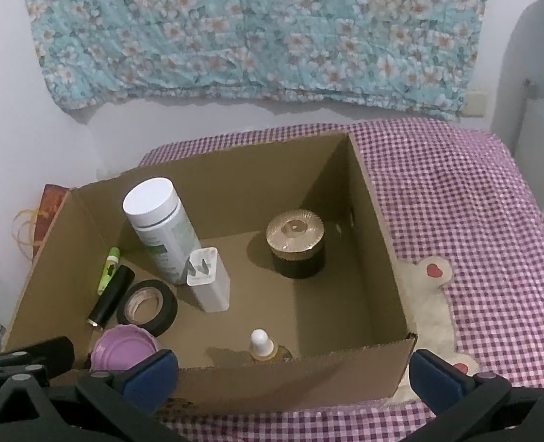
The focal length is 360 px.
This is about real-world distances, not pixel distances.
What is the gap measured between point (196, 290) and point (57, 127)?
3.121 ft

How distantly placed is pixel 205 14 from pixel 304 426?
0.92 meters

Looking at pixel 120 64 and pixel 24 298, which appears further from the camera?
pixel 120 64

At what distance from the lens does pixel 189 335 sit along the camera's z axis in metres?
0.33

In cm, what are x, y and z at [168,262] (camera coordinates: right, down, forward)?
(-10.1, 3.8, 34.5)

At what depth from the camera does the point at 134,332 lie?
1.008 ft

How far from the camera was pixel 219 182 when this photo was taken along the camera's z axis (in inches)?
14.38

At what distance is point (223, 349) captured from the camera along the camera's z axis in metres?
0.31

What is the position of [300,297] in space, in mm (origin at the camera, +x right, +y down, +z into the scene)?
(27, 72, 338)

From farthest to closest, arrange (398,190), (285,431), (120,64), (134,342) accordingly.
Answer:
(120,64) > (398,190) > (134,342) > (285,431)

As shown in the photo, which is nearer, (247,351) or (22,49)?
(247,351)

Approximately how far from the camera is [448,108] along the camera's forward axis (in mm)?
906

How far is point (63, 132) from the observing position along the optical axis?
0.99 metres

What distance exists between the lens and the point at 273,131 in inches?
22.19

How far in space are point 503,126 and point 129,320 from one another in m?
1.11

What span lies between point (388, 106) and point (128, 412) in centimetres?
101.2

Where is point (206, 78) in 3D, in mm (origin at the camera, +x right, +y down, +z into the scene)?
(-185, -398, 950)

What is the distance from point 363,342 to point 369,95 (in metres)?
0.80

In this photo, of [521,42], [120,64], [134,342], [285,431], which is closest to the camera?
[285,431]

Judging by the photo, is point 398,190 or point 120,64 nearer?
point 398,190

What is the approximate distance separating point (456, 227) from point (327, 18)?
0.67 meters

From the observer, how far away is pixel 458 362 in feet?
0.85

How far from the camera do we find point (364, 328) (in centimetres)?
30.2
